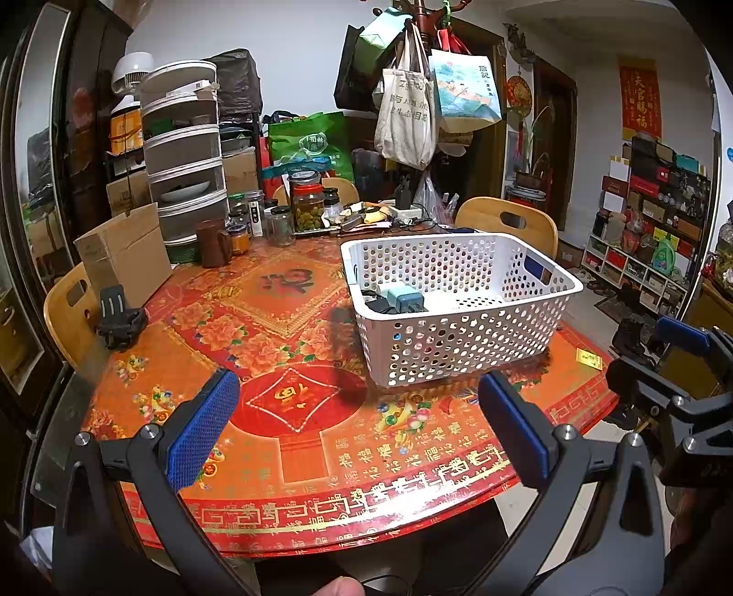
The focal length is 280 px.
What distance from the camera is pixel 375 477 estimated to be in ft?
0.76

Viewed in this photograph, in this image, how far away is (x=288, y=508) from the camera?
7.88 inches

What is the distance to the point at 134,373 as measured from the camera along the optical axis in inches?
13.15

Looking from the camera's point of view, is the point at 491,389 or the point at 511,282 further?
the point at 511,282

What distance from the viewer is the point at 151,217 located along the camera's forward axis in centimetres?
53.1

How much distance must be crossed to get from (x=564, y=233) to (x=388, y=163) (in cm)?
261.4

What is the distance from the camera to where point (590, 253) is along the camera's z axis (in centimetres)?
206.1

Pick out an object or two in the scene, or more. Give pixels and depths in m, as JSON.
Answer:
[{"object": "cardboard box", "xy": [126, 259], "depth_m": 0.444}, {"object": "white perforated basket", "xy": [463, 349], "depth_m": 0.292}, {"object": "counter", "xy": [293, 440], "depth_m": 0.271}, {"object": "black clamp", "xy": [120, 319], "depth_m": 0.377}, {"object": "brown mug", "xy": [213, 242], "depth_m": 0.639}]

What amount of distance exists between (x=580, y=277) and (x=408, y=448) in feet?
9.34

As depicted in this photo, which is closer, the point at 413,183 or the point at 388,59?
the point at 388,59

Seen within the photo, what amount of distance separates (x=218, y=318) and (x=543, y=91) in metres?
3.06

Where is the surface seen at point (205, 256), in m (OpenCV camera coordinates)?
(-0.399, -0.083, 0.654)

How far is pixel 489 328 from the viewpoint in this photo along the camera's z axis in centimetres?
28.4

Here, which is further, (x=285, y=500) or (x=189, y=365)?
(x=189, y=365)

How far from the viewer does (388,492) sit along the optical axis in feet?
0.71

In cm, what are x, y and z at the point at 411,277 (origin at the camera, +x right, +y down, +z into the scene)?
(8.9, -2.0, 46.5)

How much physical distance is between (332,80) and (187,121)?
41.14 inches

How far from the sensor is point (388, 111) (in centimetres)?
90.5
